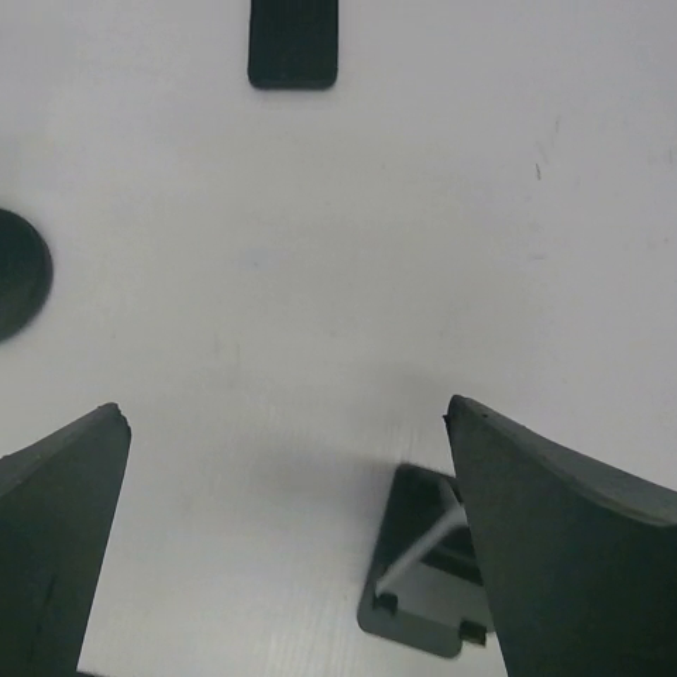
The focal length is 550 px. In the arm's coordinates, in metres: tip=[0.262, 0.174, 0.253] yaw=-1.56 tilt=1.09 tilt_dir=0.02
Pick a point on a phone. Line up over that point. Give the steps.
Phone: pixel (292, 31)
Spot straight below the gripper: (303, 441)
Error right in the picture ≈ -0.006 m
Error up in the picture ≈ 0.322 m
Picture right, in the arm's axes = (cos(yaw), sin(yaw)) = (cos(-1.56), sin(-1.56)) = (0.011, -1.000)
Picture up, in the arm's axes = (-sin(yaw), cos(yaw)) = (1.000, 0.011)
Move = error right × picture right + error up × picture up = -0.006 × (0.011, -1.000) + 0.322 × (1.000, 0.011) = (0.322, 0.010) m
Goal = tip + move = (0.262, 0.174) + (0.322, 0.010) = (0.584, 0.184) m
Distance to move = √(0.322² + 0.010²) = 0.322 m
Lined up already (within 0.02 m)? 0.322 ≥ 0.02, so no
